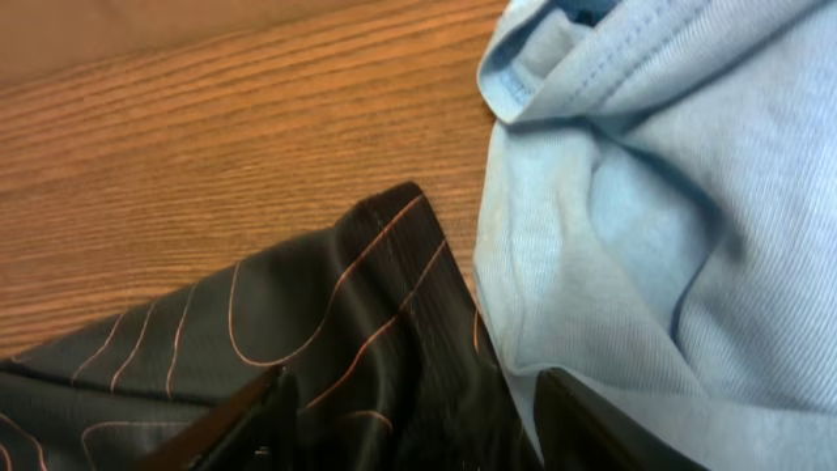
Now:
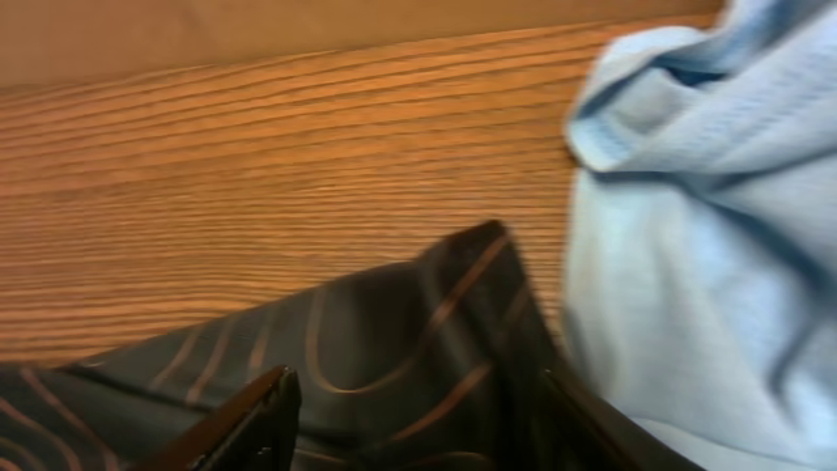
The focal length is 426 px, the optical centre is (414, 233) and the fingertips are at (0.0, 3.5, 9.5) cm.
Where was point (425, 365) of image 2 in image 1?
[334, 330]
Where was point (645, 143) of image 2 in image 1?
[541, 87]
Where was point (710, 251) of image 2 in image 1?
[621, 195]
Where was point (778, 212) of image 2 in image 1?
[669, 146]
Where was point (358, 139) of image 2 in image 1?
[283, 114]
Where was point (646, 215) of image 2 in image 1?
[554, 163]
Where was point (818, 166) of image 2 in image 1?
[704, 94]
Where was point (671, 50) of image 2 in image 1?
out of view
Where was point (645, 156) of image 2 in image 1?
[541, 101]
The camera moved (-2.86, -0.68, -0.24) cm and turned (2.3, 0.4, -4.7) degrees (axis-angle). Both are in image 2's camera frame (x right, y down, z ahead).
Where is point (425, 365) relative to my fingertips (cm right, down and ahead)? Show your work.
In image 1: (334, 330)
Lens distortion: small
Without the rotation = (334, 330) rotated by (-2.3, -0.4, 4.7) degrees = (322, 341)
Shift in x = 322 − 425 = -103 px
Pixels from centre = 322 − 414 = -92 px
Depth = (focal length × move right − pixels from centre × move ahead) ÷ shift = (426 × (-2.86) − (-92) × (-0.24)) ÷ (-103) = (-1218.36 − 22.08) ÷ (-103) = -1240.44 ÷ (-103) = 12.0 cm
Right of the camera = (x − centre x) × depth ÷ focal length = (425 − 414) × 12.0 ÷ 426 = 0.3 cm
Down from the camera = (y − centre y) × depth ÷ focal length = (365 − 233) × 12.0 ÷ 426 = 3.7 cm
From the fingertips = (right, down, depth) − fingertips = (0.3, 3.7, 12.0) − (0.0, 3.5, 9.5) = (0.3, 0.2, 2.5) cm
Between the fingers? no
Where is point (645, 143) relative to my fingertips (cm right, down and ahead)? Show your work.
In image 1: (541, 87)
Lens distortion: small
Without the rotation = (541, 87) rotated by (-2.3, -0.4, 4.7) degrees = (547, 117)
Shift in x = 547 − 645 = -98 px
Pixels from centre = 547 − 414 = 133 px
Depth = (focal length × move right − pixels from centre × move ahead) ÷ shift = (426 × (-2.86) − 133 × (-0.24)) ÷ (-98) = (-1218.36 − (-31.92)) ÷ (-98) = -1186.44 ÷ (-98) = 12.1 cm
Right of the camera = (x − centre x) × depth ÷ focal length = (645 − 414) × 12.1 ÷ 426 = 6.6 cm
Down from the camera = (y − centre y) × depth ÷ focal length = (143 − 233) × 12.1 ÷ 426 = -2.6 cm
From the fingertips = (right, down, depth) − fingertips = (6.6, -2.6, 12.1) − (0.0, 3.5, 9.5) = (6.6, -6.1, 2.6) cm
Between the fingers? no
